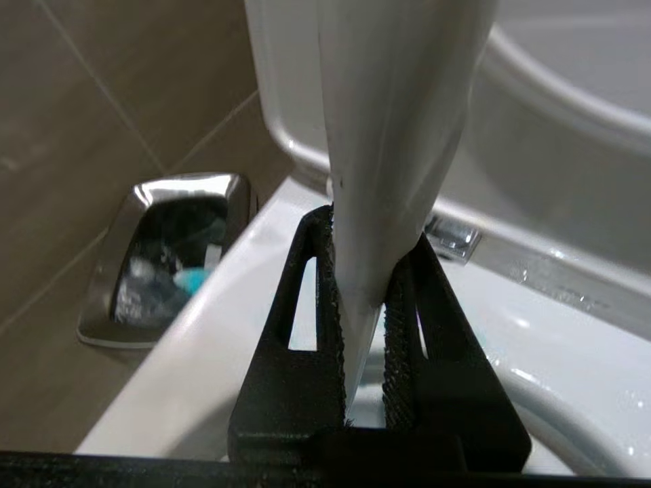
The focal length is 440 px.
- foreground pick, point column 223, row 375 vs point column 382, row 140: point column 382, row 140
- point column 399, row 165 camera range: 2.9in
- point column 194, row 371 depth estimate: 10.2in
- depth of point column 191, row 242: 22.9in
